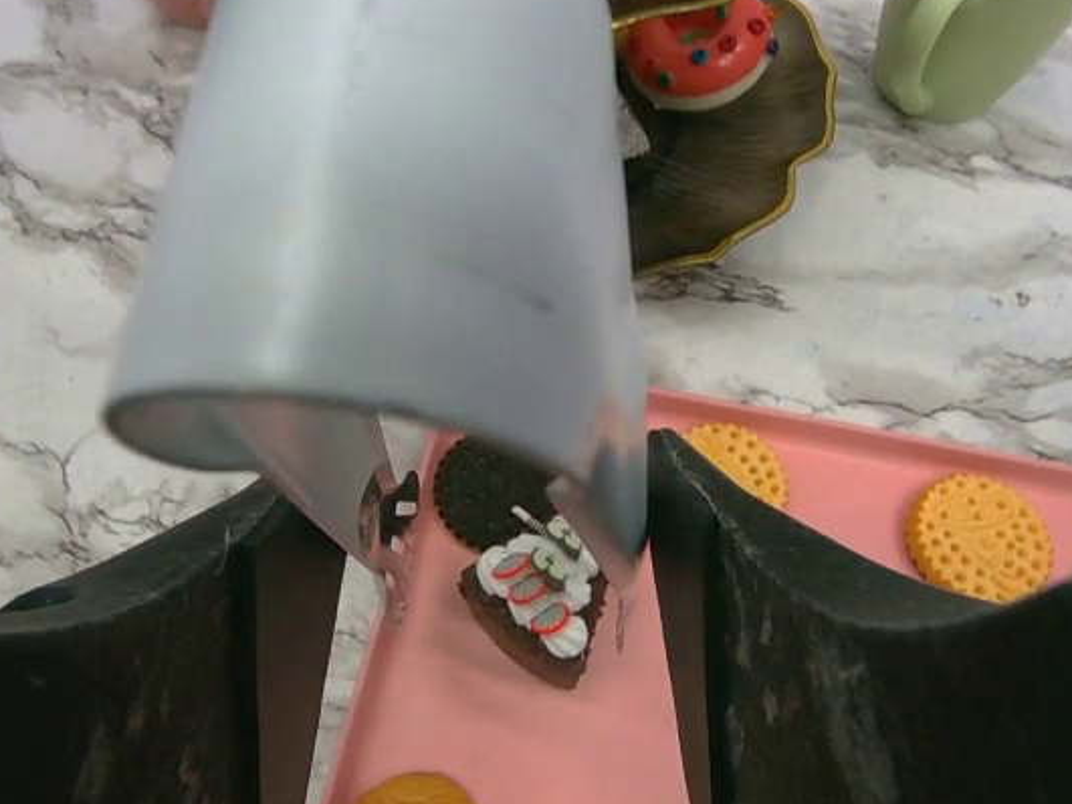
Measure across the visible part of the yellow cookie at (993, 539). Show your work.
Actual span ≈ 5.0 cm
Edge pixels: (908, 518), (1053, 555)
Span in pixels = √((1053 - 908)² + (555 - 518)²) = 150 px
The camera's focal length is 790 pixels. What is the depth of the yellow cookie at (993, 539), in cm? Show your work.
Distance from the camera = focal length × actual span / span in pixels = 790 × 5.0 / 150 = 26.3 cm
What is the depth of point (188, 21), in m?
0.420
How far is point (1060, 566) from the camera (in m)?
0.281
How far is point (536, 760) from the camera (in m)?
0.252
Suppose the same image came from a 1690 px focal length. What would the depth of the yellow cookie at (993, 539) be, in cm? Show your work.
Distance from the camera = focal length × actual span / span in pixels = 1690 × 5.0 / 150 = 56.3 cm
